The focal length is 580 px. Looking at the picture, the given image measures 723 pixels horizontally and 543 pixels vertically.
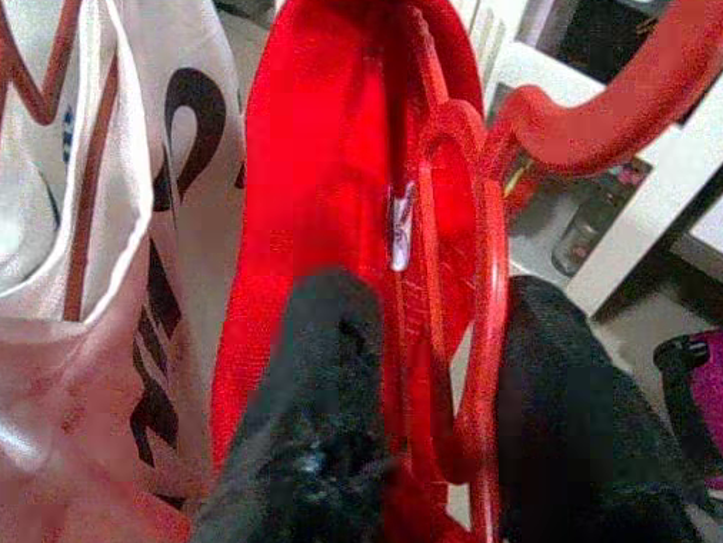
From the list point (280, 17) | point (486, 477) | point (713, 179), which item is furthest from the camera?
point (713, 179)

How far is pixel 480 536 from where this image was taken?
0.072 meters

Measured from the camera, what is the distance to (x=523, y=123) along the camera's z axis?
70 millimetres

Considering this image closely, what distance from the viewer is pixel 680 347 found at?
91.7 cm

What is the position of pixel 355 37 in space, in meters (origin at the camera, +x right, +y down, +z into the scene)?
(-0.002, -0.068, 0.167)

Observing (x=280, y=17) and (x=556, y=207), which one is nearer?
(x=280, y=17)

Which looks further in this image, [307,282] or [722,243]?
[722,243]

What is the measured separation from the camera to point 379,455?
2.45 inches

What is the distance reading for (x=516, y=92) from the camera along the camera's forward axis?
0.242 feet

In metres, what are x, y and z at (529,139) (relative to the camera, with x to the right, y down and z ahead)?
(0.020, -0.016, 0.069)

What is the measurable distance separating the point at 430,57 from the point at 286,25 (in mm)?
42

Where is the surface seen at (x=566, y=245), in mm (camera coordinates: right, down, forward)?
(335, -43, 938)

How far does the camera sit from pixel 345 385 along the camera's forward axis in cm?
6.6

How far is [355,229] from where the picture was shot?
0.166 m

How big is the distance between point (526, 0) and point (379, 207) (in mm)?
623

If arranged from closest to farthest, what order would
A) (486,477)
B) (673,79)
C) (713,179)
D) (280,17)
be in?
(673,79) → (486,477) → (280,17) → (713,179)

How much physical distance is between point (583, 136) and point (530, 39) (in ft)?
2.429

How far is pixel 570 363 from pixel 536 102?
3.2 cm

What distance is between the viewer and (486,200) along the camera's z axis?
3.23 inches

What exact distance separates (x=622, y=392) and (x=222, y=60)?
31.5 cm

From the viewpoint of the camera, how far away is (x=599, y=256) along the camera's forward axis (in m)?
0.860

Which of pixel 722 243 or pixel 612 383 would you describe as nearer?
pixel 612 383

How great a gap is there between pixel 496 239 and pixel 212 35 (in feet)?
0.949
